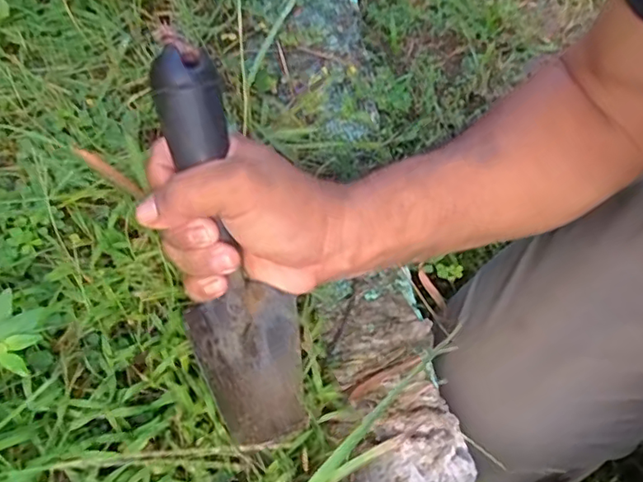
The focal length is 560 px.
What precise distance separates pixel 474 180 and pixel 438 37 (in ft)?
1.908

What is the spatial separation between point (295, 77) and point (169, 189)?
225mm

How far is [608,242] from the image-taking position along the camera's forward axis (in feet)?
1.274

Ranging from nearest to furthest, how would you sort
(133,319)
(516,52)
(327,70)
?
1. (133,319)
2. (327,70)
3. (516,52)

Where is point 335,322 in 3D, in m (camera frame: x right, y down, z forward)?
(0.010, 0.056, 0.384)

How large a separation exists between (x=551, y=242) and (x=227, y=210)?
0.256 m

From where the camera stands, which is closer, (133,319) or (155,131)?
(133,319)

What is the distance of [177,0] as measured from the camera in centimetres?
47.2

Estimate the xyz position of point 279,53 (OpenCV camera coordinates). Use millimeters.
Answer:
(-35, -156, 465)

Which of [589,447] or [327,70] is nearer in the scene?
[589,447]

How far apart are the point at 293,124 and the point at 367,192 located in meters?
0.144

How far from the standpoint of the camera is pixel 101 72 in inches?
17.01

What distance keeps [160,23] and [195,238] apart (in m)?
0.266

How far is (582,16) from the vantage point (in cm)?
99.1

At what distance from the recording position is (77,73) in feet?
1.417

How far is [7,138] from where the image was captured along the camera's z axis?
0.411 m

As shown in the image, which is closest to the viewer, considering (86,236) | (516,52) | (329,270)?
(329,270)

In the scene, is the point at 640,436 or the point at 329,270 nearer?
the point at 329,270

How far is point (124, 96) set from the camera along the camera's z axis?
1.398 ft

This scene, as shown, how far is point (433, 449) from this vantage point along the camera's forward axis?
0.337 meters

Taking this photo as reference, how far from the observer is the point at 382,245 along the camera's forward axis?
0.313 m

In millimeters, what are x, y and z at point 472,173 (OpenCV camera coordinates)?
(91, -41, 337)

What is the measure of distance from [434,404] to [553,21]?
84.1 cm
